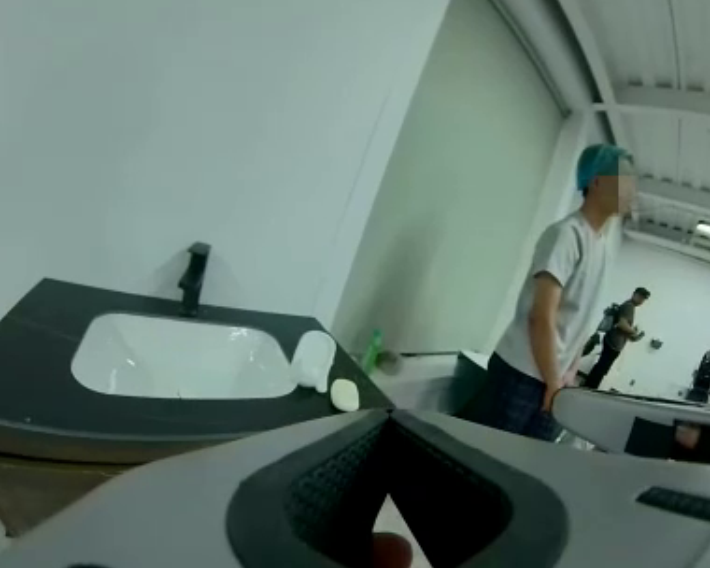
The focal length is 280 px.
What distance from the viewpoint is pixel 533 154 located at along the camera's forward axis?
161.4 centimetres

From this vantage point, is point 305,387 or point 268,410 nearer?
point 268,410

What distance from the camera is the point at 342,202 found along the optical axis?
848mm

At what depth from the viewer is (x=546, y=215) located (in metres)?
1.825

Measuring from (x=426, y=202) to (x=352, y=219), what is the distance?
0.559m

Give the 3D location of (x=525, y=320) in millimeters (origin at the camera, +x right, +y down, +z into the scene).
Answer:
(555, 123, 819)

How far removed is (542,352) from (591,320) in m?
0.267

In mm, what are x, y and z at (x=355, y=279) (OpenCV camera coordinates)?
(3, -20, 1232)

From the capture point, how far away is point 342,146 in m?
0.781

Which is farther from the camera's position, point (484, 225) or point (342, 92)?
point (484, 225)

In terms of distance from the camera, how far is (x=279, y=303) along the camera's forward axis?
33.99 inches

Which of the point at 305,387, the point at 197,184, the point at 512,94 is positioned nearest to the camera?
the point at 305,387

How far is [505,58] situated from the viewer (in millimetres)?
1184

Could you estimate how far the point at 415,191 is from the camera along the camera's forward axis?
1221 mm

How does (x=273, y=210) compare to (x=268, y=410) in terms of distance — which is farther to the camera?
(x=273, y=210)

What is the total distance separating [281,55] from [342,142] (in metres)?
0.294

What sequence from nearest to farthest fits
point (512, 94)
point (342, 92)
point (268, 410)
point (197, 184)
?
point (268, 410) < point (197, 184) < point (342, 92) < point (512, 94)

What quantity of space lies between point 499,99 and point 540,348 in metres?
1.372

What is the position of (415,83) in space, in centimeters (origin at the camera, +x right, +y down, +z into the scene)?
(19.2, -67.6, 80.6)

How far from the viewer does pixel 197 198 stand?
25.33 inches

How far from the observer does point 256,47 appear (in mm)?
562

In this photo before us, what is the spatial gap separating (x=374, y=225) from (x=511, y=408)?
0.878 m

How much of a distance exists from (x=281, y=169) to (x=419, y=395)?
1324 mm
